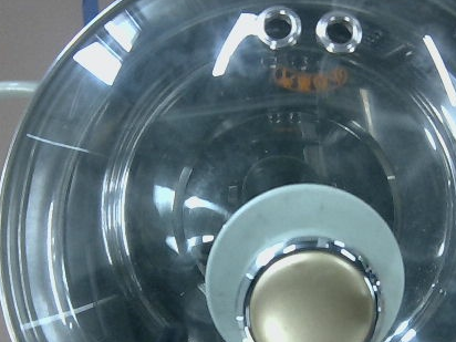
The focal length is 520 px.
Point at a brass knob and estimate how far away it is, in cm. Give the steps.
Location: (312, 314)
Edge pixels: (248, 327), (374, 295)
Apparent size = √((374 - 248)² + (327 - 295)²) = 130 px
Physical size ≈ 3.9 cm
Distance = focal length × physical size / apparent size = 520 × 3.9 / 130 = 15.6 cm
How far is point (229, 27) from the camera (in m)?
0.202
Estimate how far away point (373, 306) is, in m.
0.155
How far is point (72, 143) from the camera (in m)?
0.208
